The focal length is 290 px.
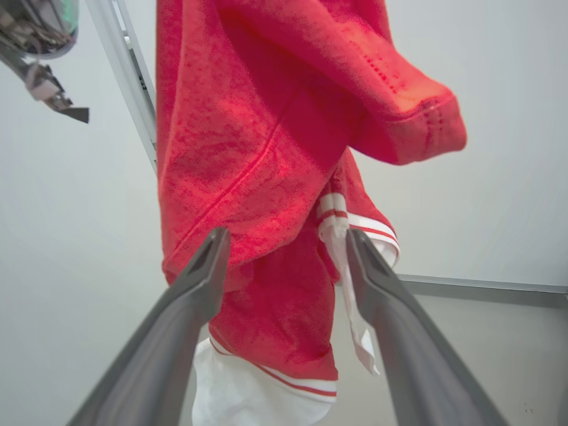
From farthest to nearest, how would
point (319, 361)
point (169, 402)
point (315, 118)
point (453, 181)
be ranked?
1. point (453, 181)
2. point (319, 361)
3. point (315, 118)
4. point (169, 402)

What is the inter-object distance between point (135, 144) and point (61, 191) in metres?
0.203

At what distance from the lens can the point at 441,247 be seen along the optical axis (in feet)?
2.171

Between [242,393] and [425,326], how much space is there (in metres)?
0.198

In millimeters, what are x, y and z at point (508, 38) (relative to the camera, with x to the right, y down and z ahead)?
(362, -281, 458)

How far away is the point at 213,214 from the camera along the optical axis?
129 millimetres

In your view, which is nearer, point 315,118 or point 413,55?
point 315,118

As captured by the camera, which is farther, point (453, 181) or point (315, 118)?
point (453, 181)

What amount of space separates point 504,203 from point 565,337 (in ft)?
0.998

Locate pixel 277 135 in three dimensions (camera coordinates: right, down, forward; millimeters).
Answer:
(-3, -34, 128)

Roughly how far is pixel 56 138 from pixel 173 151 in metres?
0.561

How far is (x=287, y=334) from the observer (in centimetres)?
19.1

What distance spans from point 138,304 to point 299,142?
2.345 feet

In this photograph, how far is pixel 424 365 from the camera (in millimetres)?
62

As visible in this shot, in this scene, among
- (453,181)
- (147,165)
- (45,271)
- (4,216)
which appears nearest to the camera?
(4,216)

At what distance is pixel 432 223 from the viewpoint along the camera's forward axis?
644 mm

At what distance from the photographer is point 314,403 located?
0.756 ft

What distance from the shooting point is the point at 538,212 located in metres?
0.557

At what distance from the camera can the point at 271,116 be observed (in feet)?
0.417

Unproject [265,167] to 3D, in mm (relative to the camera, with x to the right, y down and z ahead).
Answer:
(-8, -20, 127)

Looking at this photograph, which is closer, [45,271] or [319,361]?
[319,361]

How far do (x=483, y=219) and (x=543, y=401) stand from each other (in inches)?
13.16

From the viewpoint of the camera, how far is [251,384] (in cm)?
21.9
